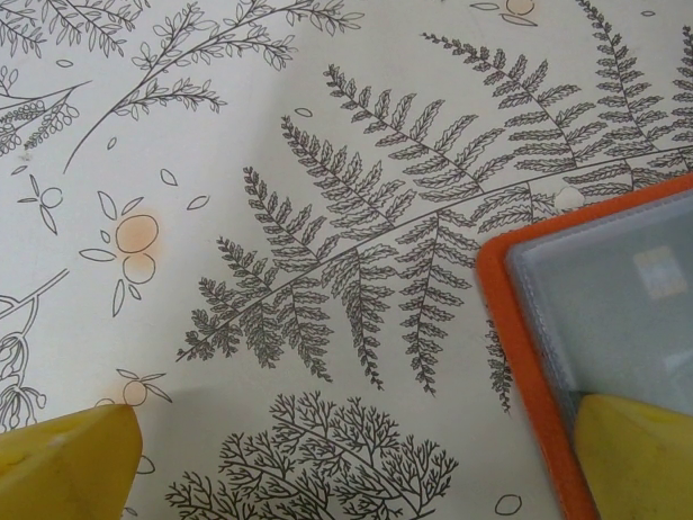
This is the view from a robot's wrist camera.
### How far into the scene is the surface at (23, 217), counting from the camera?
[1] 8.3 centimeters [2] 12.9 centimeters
[2] 12.9 centimeters

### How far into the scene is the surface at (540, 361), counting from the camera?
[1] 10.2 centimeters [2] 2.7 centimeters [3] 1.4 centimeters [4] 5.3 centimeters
[1] 10.2 centimeters

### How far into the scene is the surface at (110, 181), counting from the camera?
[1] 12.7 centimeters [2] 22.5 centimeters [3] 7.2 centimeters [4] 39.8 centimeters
[1] 12.7 centimeters

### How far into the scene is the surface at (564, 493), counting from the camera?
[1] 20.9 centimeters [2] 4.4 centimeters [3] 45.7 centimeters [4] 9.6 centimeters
[4] 9.6 centimeters

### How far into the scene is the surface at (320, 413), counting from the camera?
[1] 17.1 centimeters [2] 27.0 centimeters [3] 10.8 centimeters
[3] 10.8 centimeters

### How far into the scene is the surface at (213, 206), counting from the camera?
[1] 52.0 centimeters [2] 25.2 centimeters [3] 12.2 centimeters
[3] 12.2 centimeters

